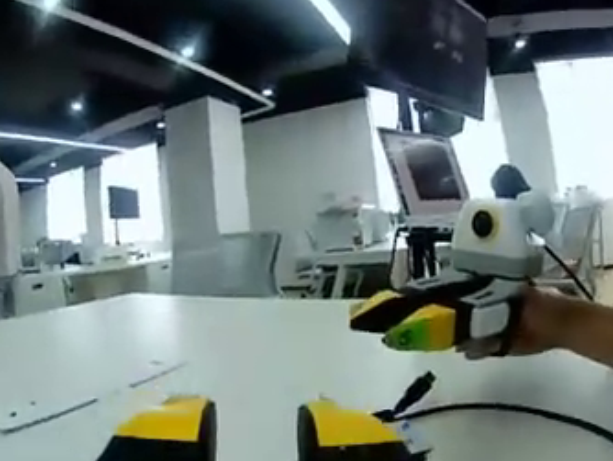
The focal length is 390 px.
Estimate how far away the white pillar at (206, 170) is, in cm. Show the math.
Real size: about 91.4 cm
Endpoints: (167, 174), (244, 168)
Apparent size = sqrt((244 - 167)^2 + (174 - 168)^2) = 77 px
Distance = focal length * real size / apparent size = 390 * 91.4 / 77 = 462.9 cm
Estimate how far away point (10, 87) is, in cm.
349.2
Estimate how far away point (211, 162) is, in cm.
423.1
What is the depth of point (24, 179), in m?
5.949
